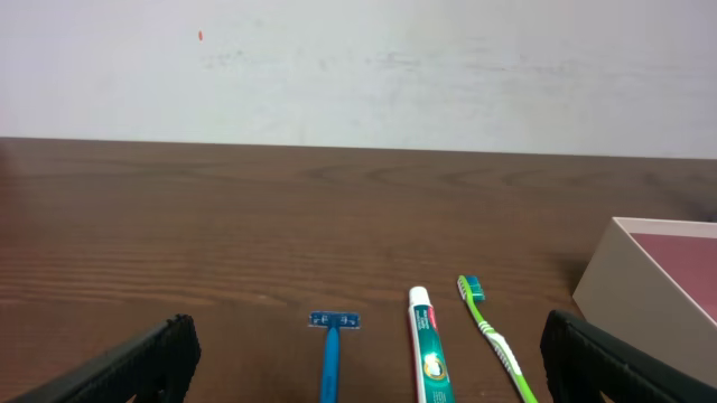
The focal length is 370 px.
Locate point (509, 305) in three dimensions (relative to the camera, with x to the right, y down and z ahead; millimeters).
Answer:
(134, 93, 329)

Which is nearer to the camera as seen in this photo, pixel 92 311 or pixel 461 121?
pixel 92 311

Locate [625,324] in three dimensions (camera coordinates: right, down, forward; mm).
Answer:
(196, 90, 266)

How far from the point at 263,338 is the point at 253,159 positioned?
0.334m

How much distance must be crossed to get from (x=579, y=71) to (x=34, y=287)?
71.6 centimetres

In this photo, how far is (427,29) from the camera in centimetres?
50.4

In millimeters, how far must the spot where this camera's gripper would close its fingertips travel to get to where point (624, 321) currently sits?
267

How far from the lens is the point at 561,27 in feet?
1.679

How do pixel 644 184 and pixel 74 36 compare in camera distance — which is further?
pixel 644 184

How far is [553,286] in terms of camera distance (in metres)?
0.354

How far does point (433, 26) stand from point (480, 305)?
0.379 m

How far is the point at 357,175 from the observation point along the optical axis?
1.730ft

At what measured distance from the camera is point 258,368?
263 millimetres

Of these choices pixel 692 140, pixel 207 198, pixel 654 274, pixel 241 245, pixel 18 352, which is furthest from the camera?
pixel 692 140

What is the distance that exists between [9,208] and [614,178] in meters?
0.817

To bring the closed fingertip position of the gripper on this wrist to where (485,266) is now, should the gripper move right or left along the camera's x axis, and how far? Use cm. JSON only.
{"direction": "right", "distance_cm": 12.8}

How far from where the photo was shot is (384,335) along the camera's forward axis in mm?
295

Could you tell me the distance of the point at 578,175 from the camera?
56.8cm

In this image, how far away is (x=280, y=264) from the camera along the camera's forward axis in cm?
35.9

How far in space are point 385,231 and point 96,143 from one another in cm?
49.7

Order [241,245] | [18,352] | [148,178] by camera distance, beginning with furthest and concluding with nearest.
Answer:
[148,178] > [241,245] > [18,352]

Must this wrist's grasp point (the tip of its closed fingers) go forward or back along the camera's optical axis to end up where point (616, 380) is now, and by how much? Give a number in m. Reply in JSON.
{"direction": "back", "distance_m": 0.027}

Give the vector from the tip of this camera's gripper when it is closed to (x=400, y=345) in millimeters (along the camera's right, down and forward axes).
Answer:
(32, 79, 192)

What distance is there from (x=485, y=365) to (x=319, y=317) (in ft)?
0.443

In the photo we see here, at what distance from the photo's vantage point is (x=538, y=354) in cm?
28.6

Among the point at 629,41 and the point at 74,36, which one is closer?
the point at 74,36

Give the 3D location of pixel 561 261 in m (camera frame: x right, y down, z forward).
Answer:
(0.214, 0.063, 0.386)
